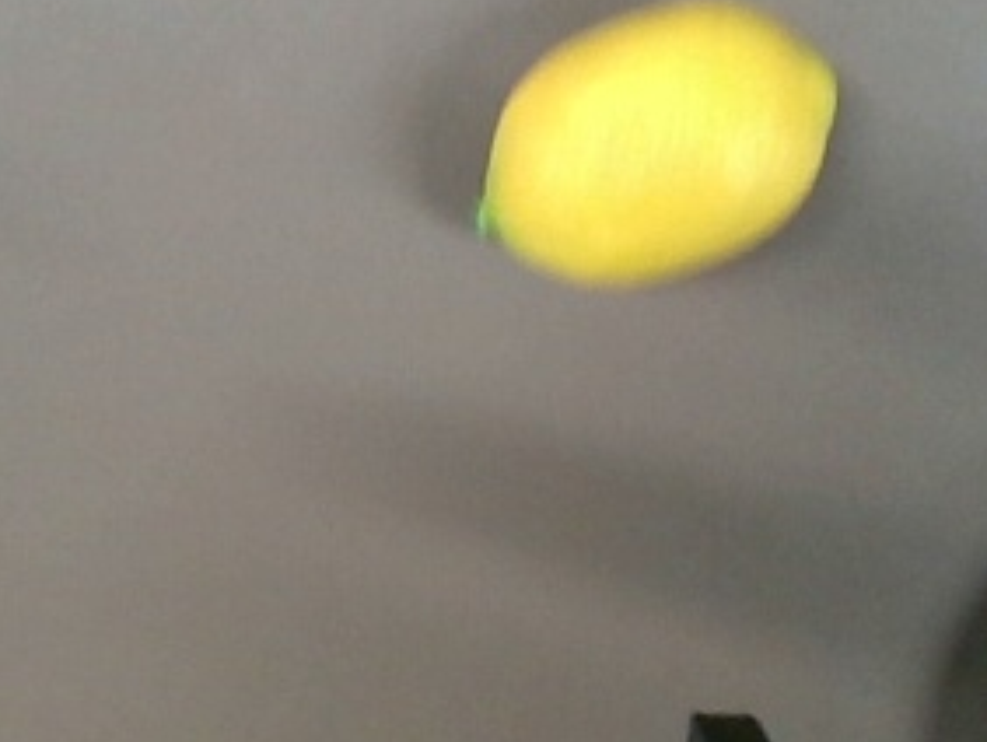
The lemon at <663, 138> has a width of 8 centimeters.
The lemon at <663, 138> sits 31 centimeters from the camera.
